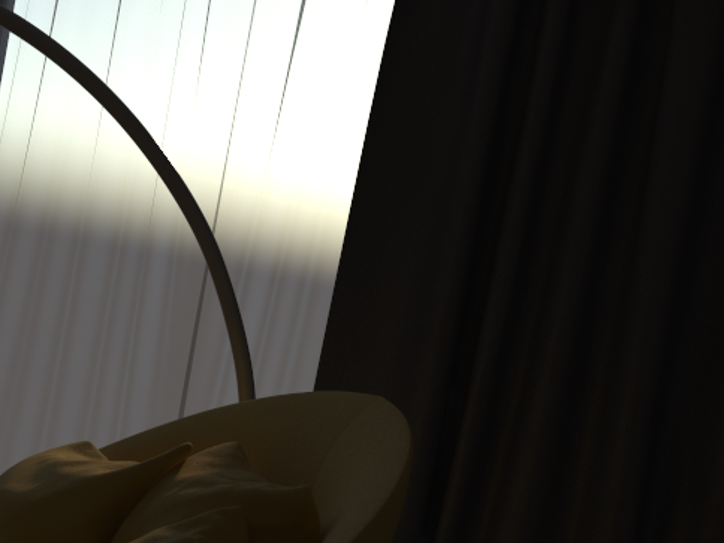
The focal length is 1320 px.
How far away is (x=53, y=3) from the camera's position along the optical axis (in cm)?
485

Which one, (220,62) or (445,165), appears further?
(220,62)

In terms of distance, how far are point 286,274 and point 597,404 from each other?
46.4 inches

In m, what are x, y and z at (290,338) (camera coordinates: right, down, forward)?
(-0.24, 0.23, 4.55)

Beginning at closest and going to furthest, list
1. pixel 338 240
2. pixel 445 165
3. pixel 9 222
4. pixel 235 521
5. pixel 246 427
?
1. pixel 235 521
2. pixel 246 427
3. pixel 445 165
4. pixel 338 240
5. pixel 9 222

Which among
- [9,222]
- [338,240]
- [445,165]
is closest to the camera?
[445,165]

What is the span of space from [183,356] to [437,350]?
1.05 meters

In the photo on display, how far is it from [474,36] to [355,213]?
0.65 metres

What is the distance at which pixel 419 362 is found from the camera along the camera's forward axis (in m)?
3.99

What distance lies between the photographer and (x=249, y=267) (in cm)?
450

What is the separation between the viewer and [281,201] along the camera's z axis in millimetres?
4560

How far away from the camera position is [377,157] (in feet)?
13.5

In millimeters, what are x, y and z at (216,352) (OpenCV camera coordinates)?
(-499, 282, 4605)

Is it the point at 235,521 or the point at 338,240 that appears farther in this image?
the point at 338,240

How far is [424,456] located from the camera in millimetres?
3968

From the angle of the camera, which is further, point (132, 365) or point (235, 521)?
point (132, 365)

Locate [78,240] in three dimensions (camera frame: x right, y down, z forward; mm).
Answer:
(-987, -105, 4757)

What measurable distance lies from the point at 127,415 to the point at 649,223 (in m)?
1.92

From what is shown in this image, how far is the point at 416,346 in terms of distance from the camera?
401 cm

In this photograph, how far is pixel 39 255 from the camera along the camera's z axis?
4.78 metres

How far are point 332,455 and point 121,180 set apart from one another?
7.67 ft

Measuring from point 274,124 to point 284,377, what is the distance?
87 cm

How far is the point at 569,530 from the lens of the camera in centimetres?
401
